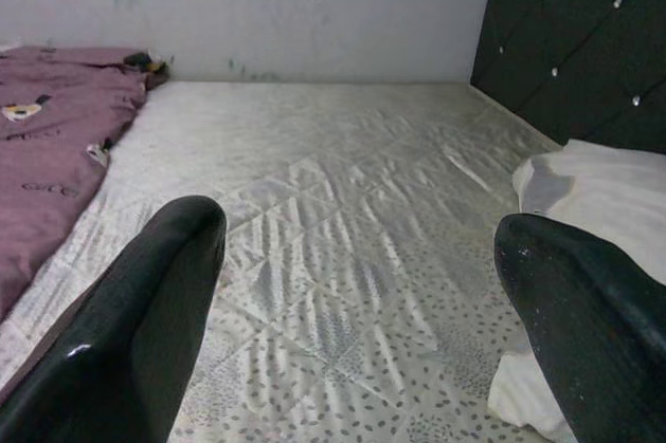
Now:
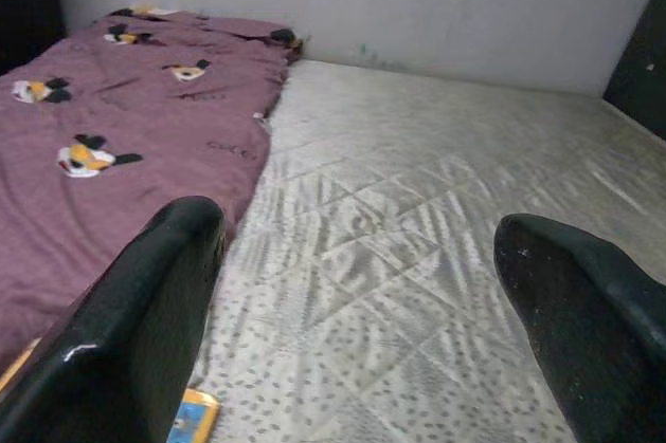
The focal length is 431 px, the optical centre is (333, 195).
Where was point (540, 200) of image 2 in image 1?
[386, 192]
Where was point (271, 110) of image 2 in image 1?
[116, 139]
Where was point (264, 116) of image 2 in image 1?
[103, 147]
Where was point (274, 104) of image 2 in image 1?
[122, 132]
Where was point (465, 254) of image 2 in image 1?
[291, 261]
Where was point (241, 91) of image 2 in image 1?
[81, 123]
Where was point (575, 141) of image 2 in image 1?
[436, 128]
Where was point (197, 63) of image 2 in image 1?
[36, 100]
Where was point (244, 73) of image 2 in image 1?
[88, 104]
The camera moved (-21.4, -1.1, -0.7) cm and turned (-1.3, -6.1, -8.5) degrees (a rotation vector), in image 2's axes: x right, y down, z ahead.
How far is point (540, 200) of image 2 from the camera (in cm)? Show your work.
Match in image 1: (386, 192)
Lens distortion: small
Without the rotation = (386, 192) rotated by (1.3, 6.1, 8.5) degrees = (434, 194)
Shift in x = 434 - 540 = -106 px
Pixels from centre = 434 - 333 = 101 px
Depth = (focal length × move right - pixels from centre × move ahead) / shift = (431 × (-21.4) - 101 × (-0.7)) / (-106) = (-9223.4 - (-70.7)) / (-106) = -9152.7 / (-106) = 86.3 cm
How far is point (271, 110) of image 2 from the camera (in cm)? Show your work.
Match in image 1: (116, 139)
Lens distortion: small
Without the rotation = (116, 139) rotated by (1.3, 6.1, 8.5) degrees = (181, 105)
Shift in x = 181 - 271 = -90 px
Pixels from centre = 181 - 333 = -152 px
Depth = (focal length × move right - pixels from centre × move ahead) / shift = (431 × (-21.4) - (-152) × (-0.7)) / (-90) = (-9223.4 - 106.4) / (-90) = -9329.8 / (-90) = 103.7 cm
